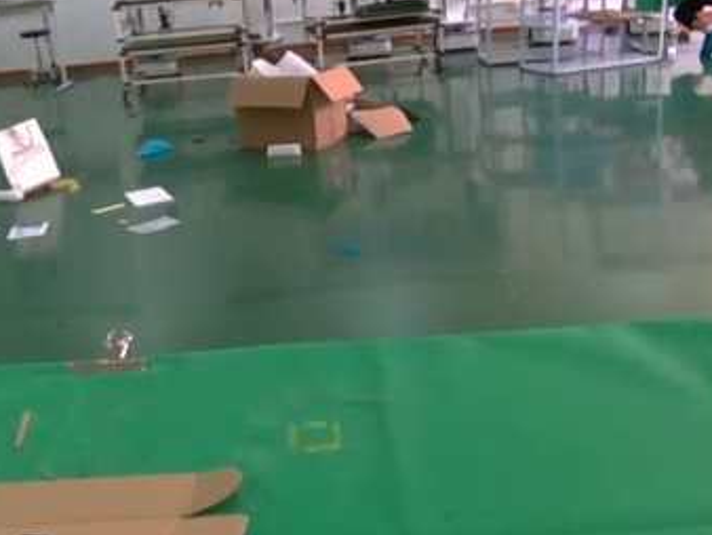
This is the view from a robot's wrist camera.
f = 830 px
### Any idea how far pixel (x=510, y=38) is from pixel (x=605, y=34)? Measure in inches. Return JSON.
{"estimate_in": 31.4}

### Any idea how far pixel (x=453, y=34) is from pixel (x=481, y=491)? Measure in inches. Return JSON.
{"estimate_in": 278.5}

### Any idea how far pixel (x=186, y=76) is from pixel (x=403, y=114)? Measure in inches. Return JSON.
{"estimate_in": 107.9}

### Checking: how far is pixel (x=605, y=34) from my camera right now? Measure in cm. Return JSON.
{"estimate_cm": 716.1}

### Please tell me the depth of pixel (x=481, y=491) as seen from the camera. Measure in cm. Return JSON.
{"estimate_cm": 56.5}

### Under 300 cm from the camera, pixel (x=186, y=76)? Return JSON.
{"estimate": false}

